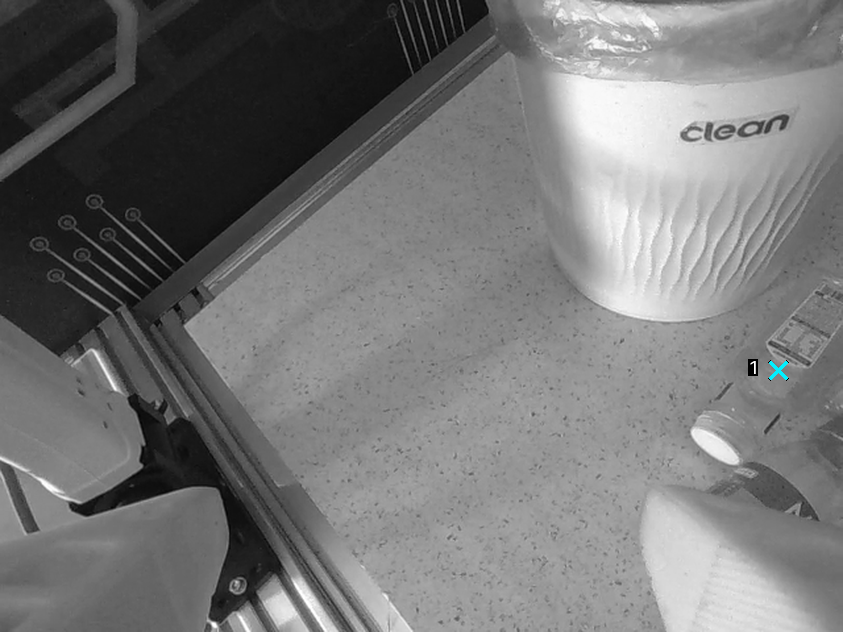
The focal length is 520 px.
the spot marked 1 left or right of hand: right
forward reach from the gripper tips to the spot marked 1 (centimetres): 24
